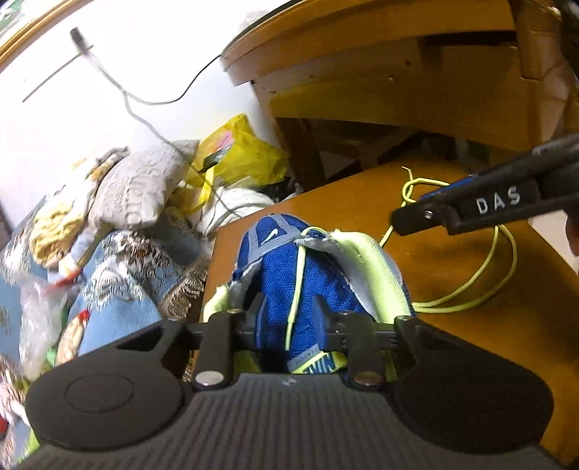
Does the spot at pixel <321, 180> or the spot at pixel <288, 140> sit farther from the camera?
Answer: Out of the spot at pixel <321, 180> and the spot at pixel <288, 140>, the one further from the camera is the spot at pixel <321, 180>.
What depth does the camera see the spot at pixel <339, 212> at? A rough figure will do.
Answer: In this image, the depth of the spot at pixel <339, 212> is roughly 14 in.
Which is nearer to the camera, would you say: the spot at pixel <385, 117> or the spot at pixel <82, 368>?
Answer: Of the spot at pixel <385, 117> and the spot at pixel <82, 368>, the lower depth value goes to the spot at pixel <82, 368>.
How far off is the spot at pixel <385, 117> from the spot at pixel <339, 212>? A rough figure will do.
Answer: The direct distance between the spot at pixel <339, 212> and the spot at pixel <385, 117> works out to 8 in.
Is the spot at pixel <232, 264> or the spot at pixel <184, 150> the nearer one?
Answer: Of the spot at pixel <232, 264> and the spot at pixel <184, 150>, the one in front from the camera's view is the spot at pixel <232, 264>.
